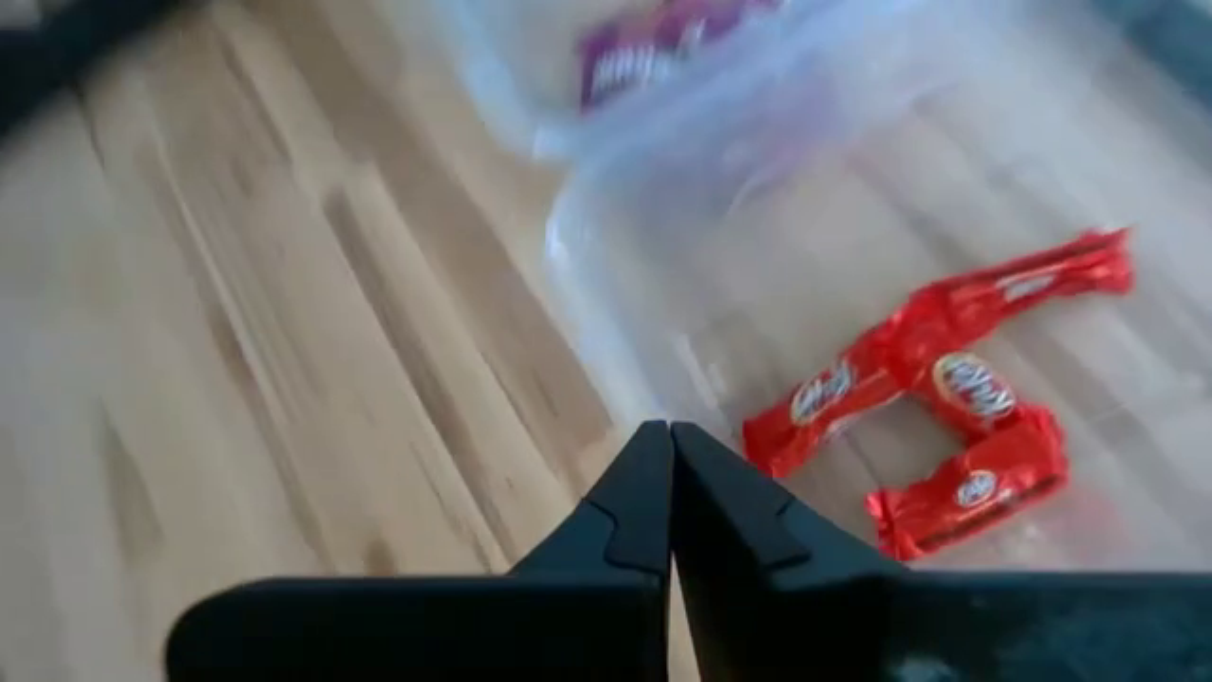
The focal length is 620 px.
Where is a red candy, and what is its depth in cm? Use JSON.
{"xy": [906, 357], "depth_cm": 27.2}
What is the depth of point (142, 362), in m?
0.395
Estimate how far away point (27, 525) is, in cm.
38.9
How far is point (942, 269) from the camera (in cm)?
30.1
